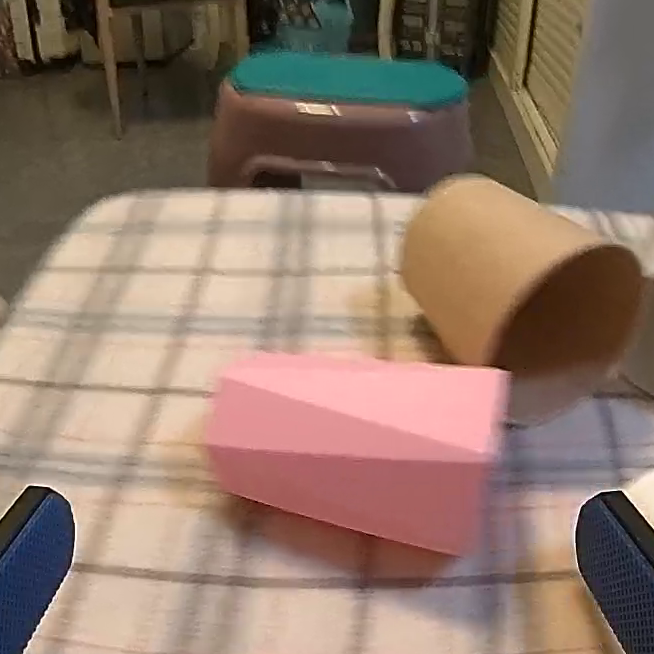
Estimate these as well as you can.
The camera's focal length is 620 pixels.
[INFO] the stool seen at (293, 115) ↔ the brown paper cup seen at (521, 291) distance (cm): 55.1
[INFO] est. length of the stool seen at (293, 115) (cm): 31.7
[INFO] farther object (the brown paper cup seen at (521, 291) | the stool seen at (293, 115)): stool
